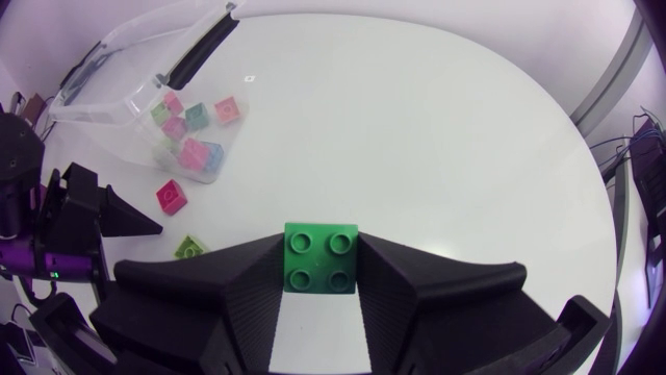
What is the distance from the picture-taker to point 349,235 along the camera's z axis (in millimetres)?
92

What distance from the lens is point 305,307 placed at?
0.212 m

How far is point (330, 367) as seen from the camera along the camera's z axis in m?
0.181

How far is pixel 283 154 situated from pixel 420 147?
0.178m

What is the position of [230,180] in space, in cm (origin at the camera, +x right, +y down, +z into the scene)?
(-11.6, 0.7, 28.0)

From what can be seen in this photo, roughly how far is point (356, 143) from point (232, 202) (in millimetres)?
170

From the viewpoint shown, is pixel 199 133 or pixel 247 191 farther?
pixel 247 191

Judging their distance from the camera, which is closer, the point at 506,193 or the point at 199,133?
the point at 199,133

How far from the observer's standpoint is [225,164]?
29.2 cm

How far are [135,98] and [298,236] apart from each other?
13.9cm

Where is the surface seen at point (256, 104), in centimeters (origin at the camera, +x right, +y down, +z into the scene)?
(-10.1, -10.7, 33.7)

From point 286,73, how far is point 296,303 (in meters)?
0.338

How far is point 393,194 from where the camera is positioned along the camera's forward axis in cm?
26.4

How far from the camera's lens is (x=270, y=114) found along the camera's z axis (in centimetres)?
32.7

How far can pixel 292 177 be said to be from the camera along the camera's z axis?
0.279m

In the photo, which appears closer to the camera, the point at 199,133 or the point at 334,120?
the point at 199,133

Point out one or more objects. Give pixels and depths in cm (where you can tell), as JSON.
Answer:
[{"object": "container", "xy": [126, 77]}, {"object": "dark green four-stud brick", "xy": [321, 261], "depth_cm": 9.1}, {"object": "red brick", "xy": [172, 196], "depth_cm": 25.2}]

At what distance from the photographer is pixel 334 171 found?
280 mm
